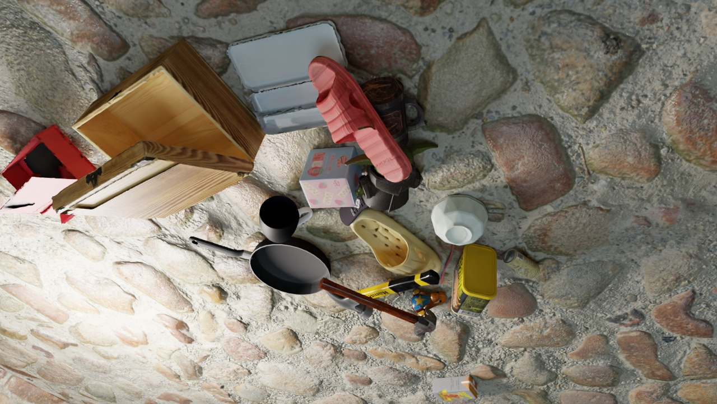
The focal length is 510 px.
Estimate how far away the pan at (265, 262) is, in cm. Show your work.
Opposite edges: (191, 243), (327, 258)
True size across the view ≈ 33.9 cm
Size in the image = √((327 - 191)² + (258 - 243)²) = 137 px
Depth = focal length × true size / size in the image = 510 × 33.9 / 137 = 126.2 cm
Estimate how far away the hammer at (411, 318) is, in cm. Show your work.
Opposite edges: (319, 287), (436, 324)
True size across the view ≈ 28.7 cm
Size in the image = √((436 - 319)² + (324 - 287)²) = 123 px
Depth = focal length × true size / size in the image = 510 × 28.7 / 123 = 119.0 cm
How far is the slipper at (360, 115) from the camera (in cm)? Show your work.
Opposite edges: (313, 59), (395, 182)
True size across the view ≈ 24.3 cm
Size in the image = √((395 - 313)² + (182 - 59)²) = 148 px
Depth = focal length × true size / size in the image = 510 × 24.3 / 148 = 83.7 cm
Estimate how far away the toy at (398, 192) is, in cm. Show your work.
Opposite edges: (347, 163), (434, 143)
True size across the view ≈ 17.0 cm
Size in the image = √((434 - 347)² + (163 - 143)²) = 89 px
Depth = focal length × true size / size in the image = 510 × 17.0 / 89 = 97.4 cm
